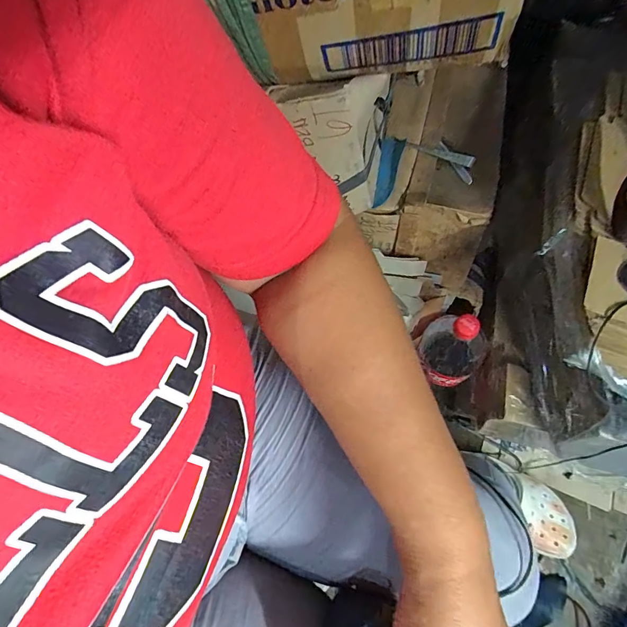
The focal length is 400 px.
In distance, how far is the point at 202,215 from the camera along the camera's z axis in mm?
184

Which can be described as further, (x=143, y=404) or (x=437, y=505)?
(x=437, y=505)

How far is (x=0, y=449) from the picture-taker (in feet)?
0.373

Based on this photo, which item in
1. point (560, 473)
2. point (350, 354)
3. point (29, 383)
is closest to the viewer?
point (29, 383)

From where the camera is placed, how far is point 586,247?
38.5cm

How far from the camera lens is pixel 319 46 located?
375mm

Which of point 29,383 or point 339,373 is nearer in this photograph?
point 29,383

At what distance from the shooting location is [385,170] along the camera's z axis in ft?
1.782

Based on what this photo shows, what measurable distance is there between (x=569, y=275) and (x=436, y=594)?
1.055 ft

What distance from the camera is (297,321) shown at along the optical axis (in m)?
0.233

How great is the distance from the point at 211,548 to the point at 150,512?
7.1 cm

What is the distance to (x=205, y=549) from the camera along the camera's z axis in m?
0.200

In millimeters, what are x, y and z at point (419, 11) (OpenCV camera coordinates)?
(88, -253, 336)

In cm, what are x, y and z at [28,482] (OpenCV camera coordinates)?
(-8.4, 5.0, 11.8)

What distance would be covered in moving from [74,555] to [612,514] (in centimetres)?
85.2

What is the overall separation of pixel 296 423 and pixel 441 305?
0.390 metres

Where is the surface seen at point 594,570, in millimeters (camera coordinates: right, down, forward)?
(452, 413, 645)

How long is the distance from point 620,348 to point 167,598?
1.260 feet

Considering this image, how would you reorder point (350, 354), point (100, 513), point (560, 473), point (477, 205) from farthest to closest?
point (560, 473)
point (477, 205)
point (350, 354)
point (100, 513)

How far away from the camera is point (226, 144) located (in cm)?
17.2

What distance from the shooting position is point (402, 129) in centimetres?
57.3

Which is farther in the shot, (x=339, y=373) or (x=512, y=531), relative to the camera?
(x=512, y=531)

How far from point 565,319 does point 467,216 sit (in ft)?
0.566
